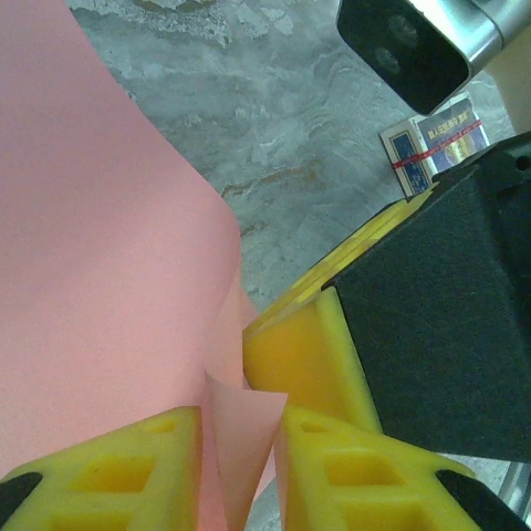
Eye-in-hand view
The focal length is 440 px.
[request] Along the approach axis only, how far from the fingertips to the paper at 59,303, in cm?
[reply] 3.9 centimetres.
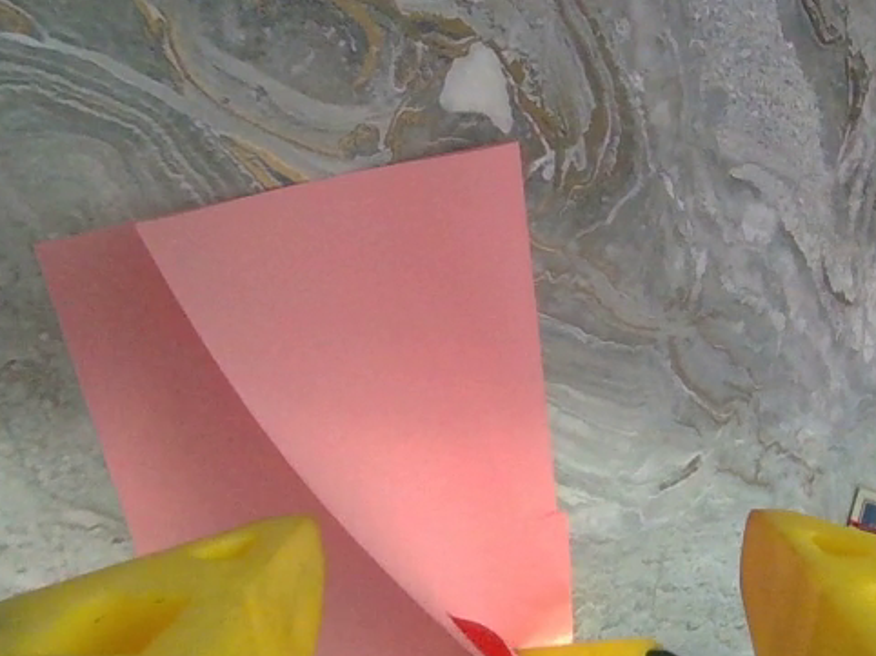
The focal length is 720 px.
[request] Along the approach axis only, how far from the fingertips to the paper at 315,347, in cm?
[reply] 5.6 centimetres.
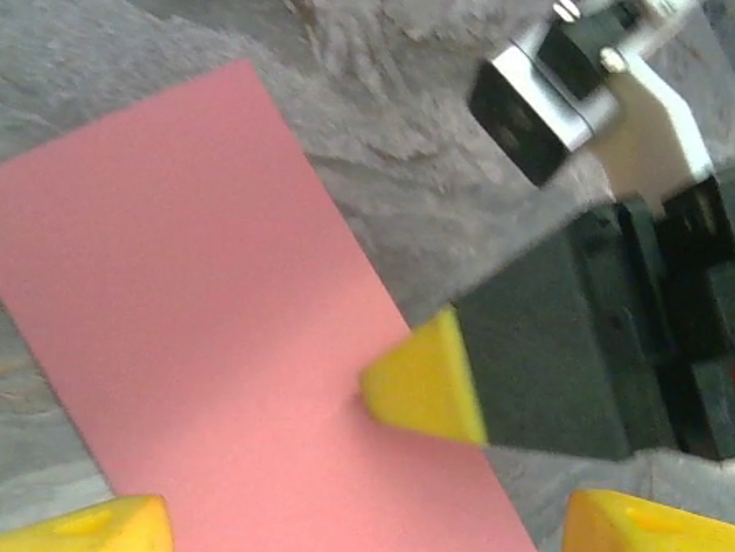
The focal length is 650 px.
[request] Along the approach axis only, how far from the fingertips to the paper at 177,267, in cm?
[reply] 12.3 centimetres.
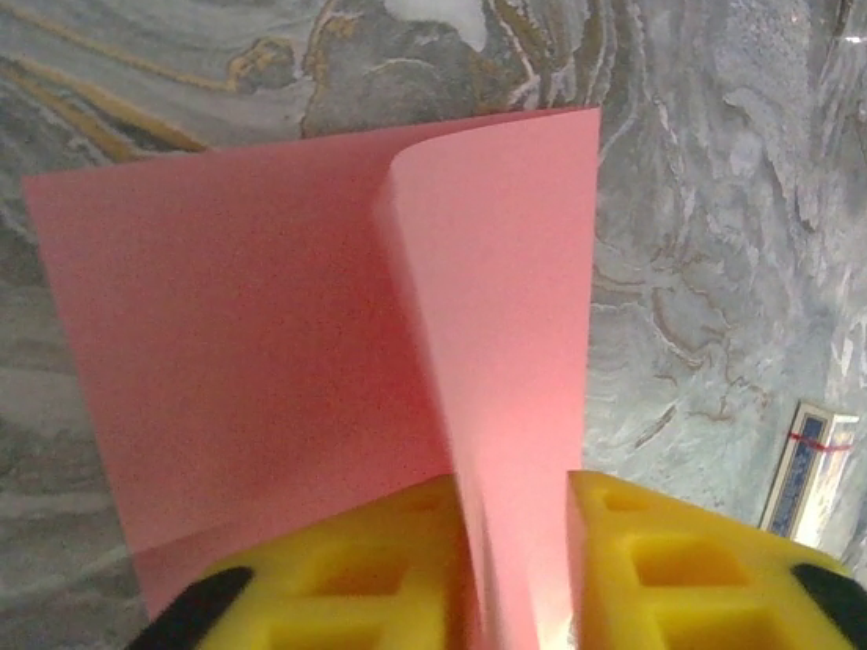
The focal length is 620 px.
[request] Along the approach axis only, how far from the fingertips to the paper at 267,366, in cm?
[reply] 0.6 centimetres.
